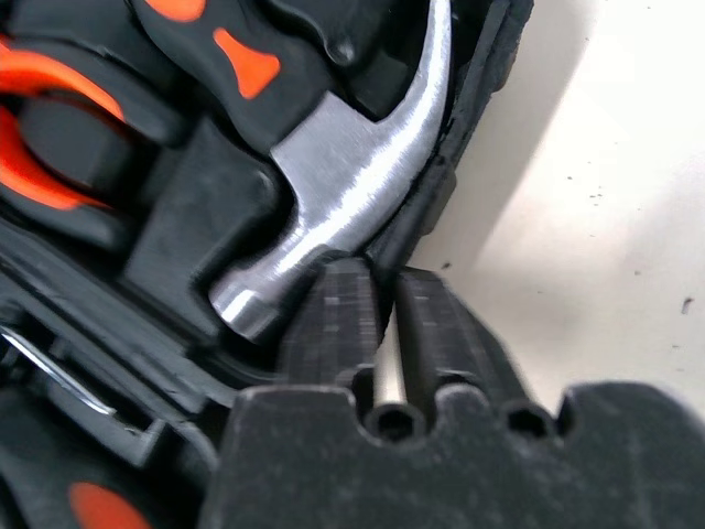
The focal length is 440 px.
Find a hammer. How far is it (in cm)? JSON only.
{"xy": [350, 168], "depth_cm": 10.3}
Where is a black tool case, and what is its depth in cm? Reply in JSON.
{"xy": [126, 320], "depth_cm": 11.0}
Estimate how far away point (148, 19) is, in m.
0.12
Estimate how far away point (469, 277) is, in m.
0.12
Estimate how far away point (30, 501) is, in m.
0.12
